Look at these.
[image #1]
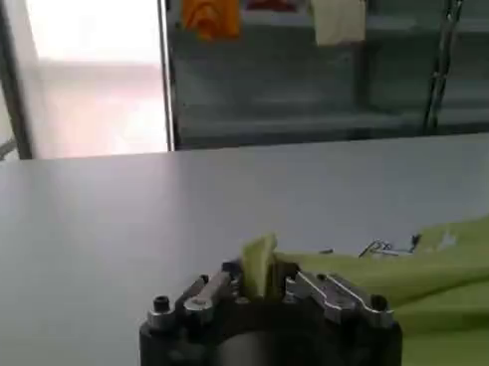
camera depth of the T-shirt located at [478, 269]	0.26 m
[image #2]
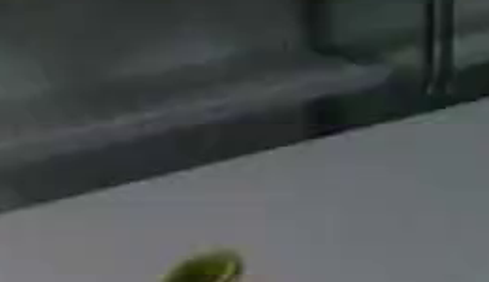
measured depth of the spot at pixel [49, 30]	1.41 m
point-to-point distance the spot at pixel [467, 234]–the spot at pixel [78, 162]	1.15 m
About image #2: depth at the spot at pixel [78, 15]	1.43 m
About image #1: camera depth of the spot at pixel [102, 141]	1.63 m
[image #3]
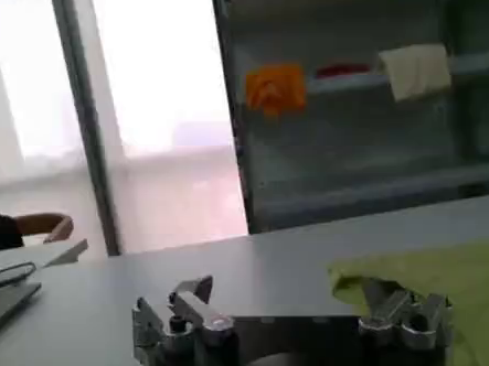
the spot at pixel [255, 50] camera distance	1.48 m
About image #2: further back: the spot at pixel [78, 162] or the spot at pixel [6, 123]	the spot at pixel [78, 162]
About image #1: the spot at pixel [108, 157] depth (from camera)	0.56 m
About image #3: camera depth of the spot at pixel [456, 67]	1.12 m
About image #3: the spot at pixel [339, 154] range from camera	1.49 m
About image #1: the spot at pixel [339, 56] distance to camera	1.55 m
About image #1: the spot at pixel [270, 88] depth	1.52 m
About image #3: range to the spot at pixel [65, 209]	1.79 m
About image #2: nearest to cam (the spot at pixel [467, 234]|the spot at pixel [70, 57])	the spot at pixel [467, 234]
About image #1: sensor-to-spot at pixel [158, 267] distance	0.27 m
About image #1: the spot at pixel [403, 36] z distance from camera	1.53 m
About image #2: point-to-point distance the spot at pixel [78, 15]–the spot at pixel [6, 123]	0.34 m
